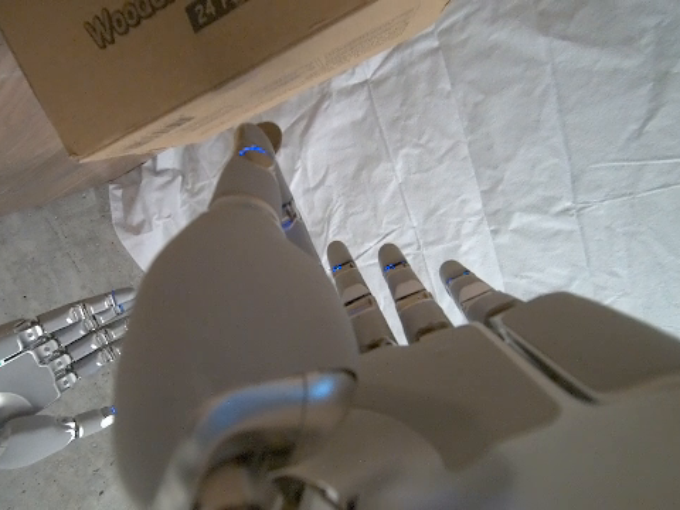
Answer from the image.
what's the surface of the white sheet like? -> it's wrinkled, with fold creases running across it.
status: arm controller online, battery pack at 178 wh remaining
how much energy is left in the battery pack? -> 178 wh
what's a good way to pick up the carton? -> grip it firmly on two opposite sides and keep it level as you lift.
What's the z-distance of the point at x=72, y=255 from the camera? Answer in cm. -> 67.8 cm
I need to know: is the point at x=514, y=38 nearer the camera than the box at x=200, y=57 is? (Y/N) -> N
Guess how far the point at x=227, y=40 is from the lens. Answer in cm. -> 13.0 cm
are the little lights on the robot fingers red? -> no, the little lights on the fingers are blue.
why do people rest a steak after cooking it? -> so it keeps its juices
